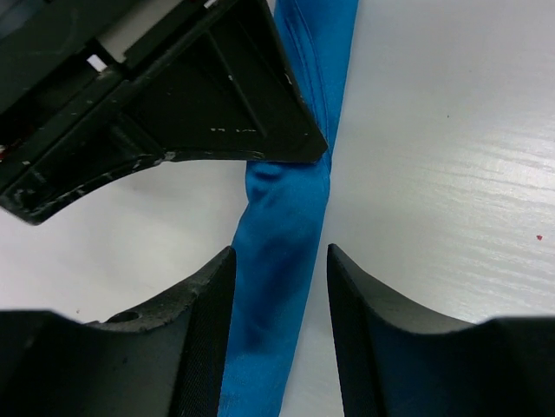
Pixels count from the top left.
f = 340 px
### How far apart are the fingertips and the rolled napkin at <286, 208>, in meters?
approx. 0.024 meters

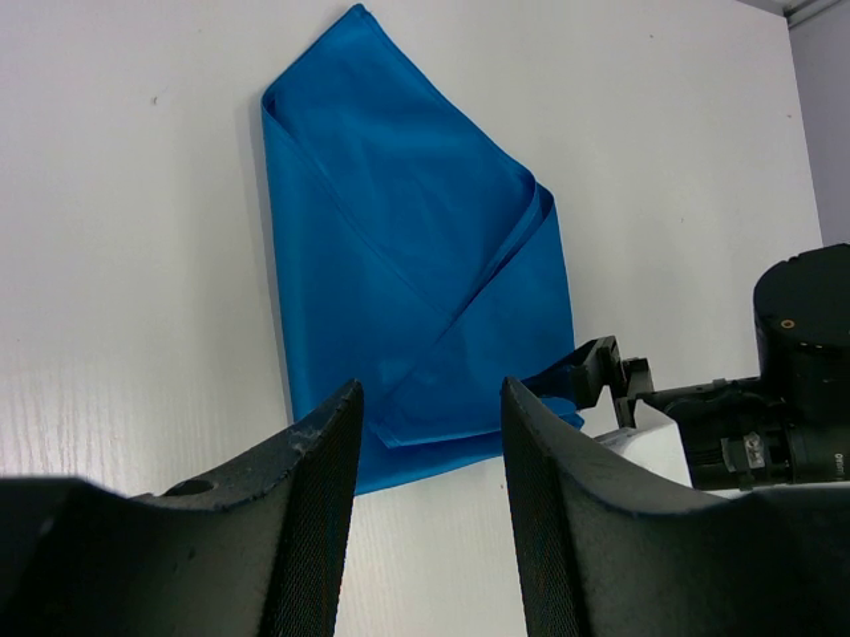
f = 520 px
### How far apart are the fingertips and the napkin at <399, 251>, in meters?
approx. 0.239 meters

